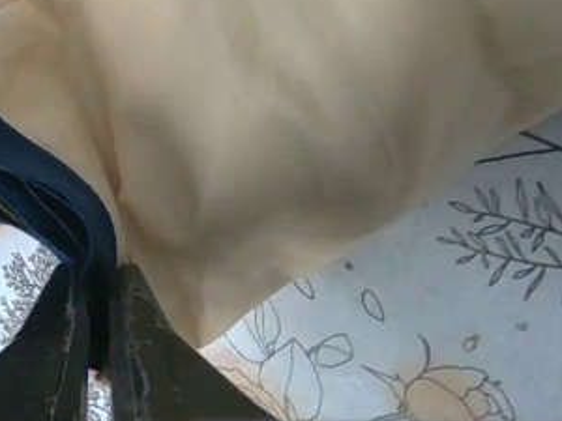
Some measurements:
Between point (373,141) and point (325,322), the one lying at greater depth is point (325,322).
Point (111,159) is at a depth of 14 cm.
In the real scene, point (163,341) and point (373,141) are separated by 4 cm, point to point.
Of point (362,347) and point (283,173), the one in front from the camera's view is point (283,173).
